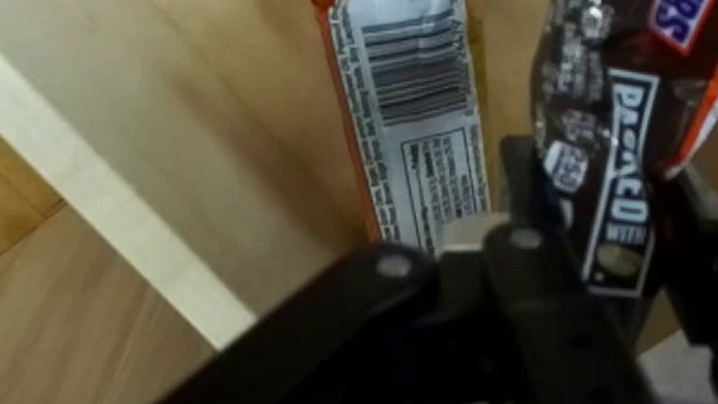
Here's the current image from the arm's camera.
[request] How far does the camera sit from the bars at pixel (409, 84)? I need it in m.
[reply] 0.233 meters
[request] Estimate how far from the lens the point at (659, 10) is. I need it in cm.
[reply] 12.7 centimeters
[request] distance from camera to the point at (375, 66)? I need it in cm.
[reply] 23.0 centimeters
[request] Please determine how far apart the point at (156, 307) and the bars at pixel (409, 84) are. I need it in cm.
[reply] 33.4 centimeters
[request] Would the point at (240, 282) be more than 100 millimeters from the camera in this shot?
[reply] yes
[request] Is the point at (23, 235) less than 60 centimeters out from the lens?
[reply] no
